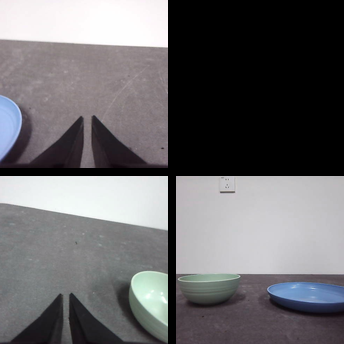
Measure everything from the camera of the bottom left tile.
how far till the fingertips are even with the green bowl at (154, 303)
That'd be 0.146 meters.

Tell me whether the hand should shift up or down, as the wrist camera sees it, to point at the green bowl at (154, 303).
Down from the camera's view.

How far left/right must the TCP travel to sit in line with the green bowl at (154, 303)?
Roughly 0.163 meters to the right.

